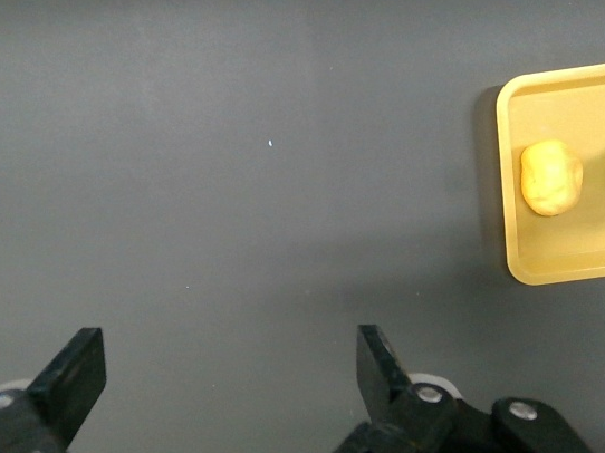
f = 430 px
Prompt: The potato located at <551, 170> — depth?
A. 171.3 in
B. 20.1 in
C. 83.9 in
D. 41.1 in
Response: B

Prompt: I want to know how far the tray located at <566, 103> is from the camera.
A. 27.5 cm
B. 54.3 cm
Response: B

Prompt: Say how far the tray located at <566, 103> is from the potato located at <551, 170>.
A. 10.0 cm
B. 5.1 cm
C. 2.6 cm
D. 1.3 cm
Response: A

